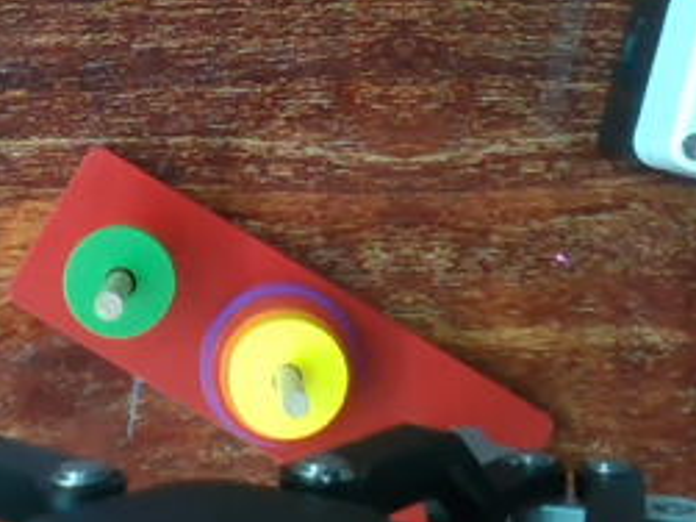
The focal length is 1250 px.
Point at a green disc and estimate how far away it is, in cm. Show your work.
Location: (120, 251)
Edges: (119, 226), (119, 337)
Size in pixels = 337 - 226 = 111 px
True size: about 3.3 cm
Depth = focal length * true size / size in pixels = 1250 * 3.3 / 111 = 37.2 cm
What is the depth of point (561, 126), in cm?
41.8
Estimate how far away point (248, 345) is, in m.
0.377
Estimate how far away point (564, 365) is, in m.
0.418
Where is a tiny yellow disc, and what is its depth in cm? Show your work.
Location: (281, 342)
Edges: (223, 377), (348, 377)
Size in pixels = 348 - 223 = 125 px
True size: about 3.8 cm
Depth = focal length * true size / size in pixels = 1250 * 3.8 / 125 = 38.0 cm
